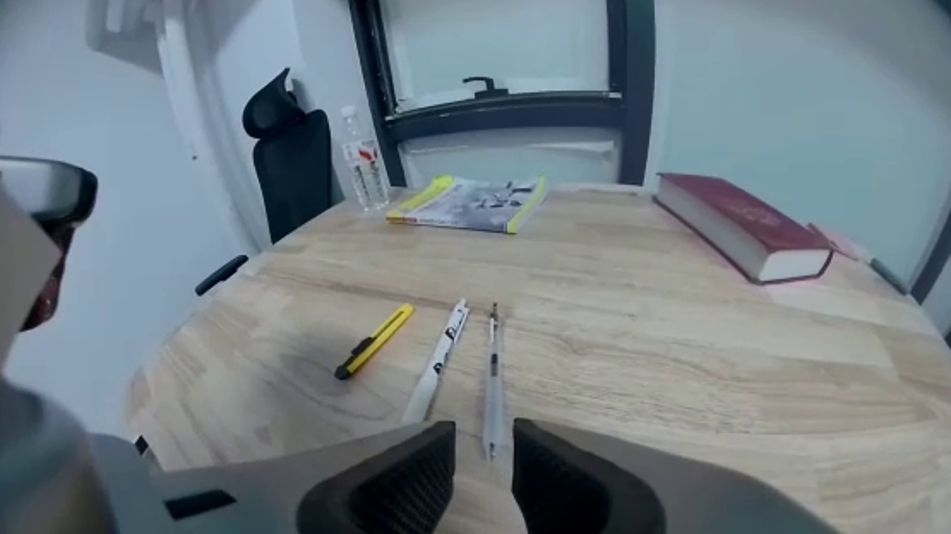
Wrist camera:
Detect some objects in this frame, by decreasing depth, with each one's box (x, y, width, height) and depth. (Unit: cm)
1. black office chair: [195, 68, 137, 228], 67.9 cm
2. yellow magazine: [387, 176, 160, 58], 48.0 cm
3. clear plastic bottle: [341, 106, 48, 105], 46.7 cm
4. yellow utility knife: [334, 303, 81, 77], 22.4 cm
5. white pen: [483, 303, 21, 157], 18.2 cm
6. white pen: [403, 300, 67, 124], 17.7 cm

